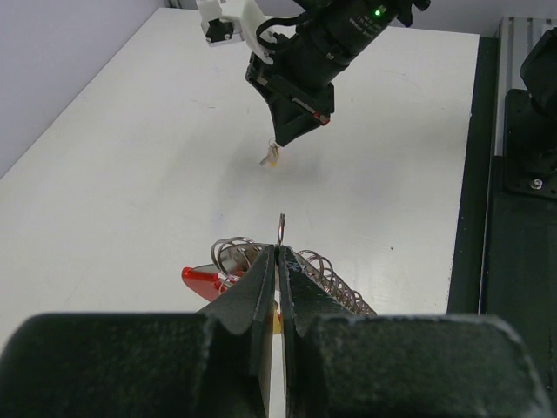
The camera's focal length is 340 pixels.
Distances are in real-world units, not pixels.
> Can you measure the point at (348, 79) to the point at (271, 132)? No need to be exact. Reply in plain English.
The segment joining the point at (348, 79) and the point at (271, 132) has a length of 0.18 meters.
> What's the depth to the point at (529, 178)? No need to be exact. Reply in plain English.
Seen from the camera, the point at (529, 178) lies at a depth of 0.45 meters.
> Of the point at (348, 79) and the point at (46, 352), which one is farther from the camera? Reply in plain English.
Between the point at (46, 352) and the point at (348, 79), the more distant from the lens is the point at (348, 79).
